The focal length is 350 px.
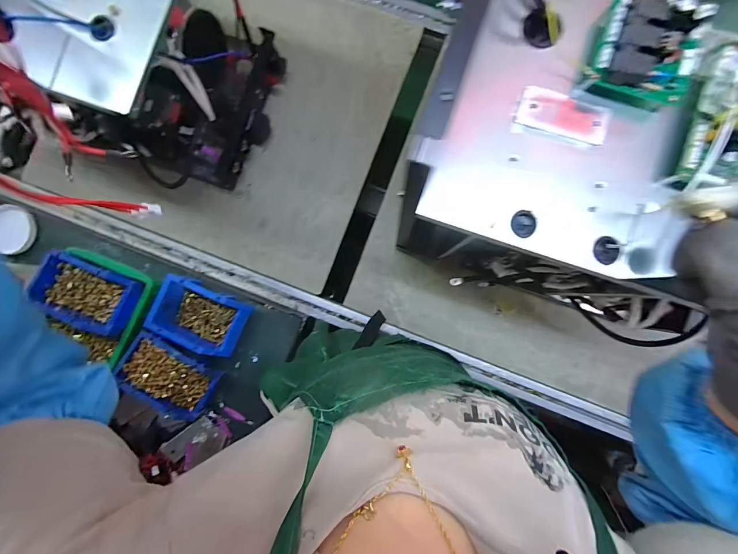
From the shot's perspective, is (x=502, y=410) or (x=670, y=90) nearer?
(x=502, y=410)

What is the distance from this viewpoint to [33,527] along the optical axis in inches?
6.83

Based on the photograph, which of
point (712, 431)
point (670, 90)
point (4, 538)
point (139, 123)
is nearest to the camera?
point (4, 538)

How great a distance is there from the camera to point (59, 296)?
0.62 m

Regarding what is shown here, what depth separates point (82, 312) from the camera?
0.62m

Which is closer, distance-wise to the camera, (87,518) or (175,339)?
(87,518)

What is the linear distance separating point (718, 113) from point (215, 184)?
757 mm

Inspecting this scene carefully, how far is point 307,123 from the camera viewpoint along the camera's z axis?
0.71 m

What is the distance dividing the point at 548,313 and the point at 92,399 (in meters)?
0.70

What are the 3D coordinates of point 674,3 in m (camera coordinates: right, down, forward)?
(0.293, -0.262, 0.331)

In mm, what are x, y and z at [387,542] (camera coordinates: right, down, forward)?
(10, 140, 183)

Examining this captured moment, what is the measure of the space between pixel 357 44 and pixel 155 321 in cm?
67.8

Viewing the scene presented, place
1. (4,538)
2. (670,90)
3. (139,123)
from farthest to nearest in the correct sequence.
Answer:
(139,123) > (670,90) > (4,538)

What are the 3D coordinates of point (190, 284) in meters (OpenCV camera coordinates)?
(-0.334, 0.015, 0.648)

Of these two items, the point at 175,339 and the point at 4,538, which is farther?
the point at 175,339

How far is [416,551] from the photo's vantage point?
7.08 inches

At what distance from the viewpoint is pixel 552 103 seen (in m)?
0.37

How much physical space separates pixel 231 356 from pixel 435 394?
0.52 m

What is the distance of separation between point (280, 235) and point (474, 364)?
0.47 meters

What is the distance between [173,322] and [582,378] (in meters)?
0.81

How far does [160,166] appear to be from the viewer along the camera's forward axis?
71.8 centimetres

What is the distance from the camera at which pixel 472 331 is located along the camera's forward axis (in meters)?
0.67

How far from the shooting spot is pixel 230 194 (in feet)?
2.38
